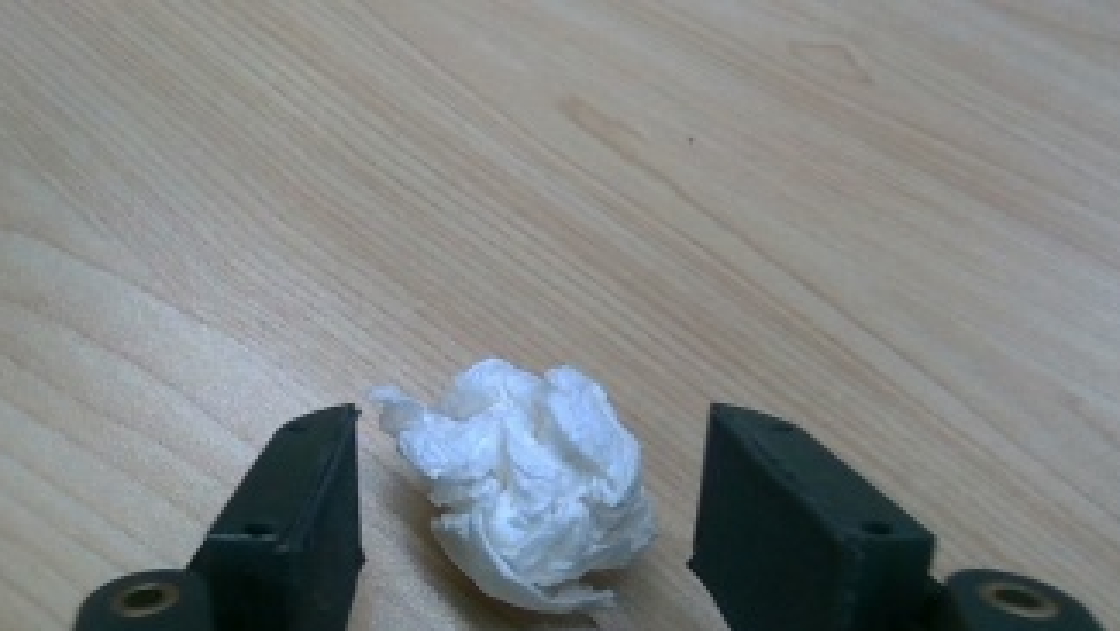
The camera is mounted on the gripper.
closer: the wooden table @ (856,208) or the crumpled white tissue ball @ (532,484): The crumpled white tissue ball.
the crumpled white tissue ball @ (532,484) physical width: 29 mm.
real distance the crumpled white tissue ball @ (532,484) to the wooden table @ (856,208): 110 mm.
